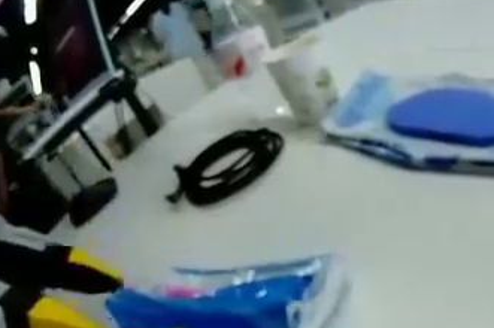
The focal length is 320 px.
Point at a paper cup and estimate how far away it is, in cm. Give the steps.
Pixel: (303, 79)
Endpoints: (282, 94), (329, 70)
Size in the image = √((329 - 282)² + (94 - 70)²) = 53 px
Actual size ≈ 5.2 cm
Depth = focal length · actual size / size in the image = 320 · 5.2 / 53 = 31.4 cm
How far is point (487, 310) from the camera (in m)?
0.121
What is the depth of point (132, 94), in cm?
68.8
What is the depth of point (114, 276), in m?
0.188
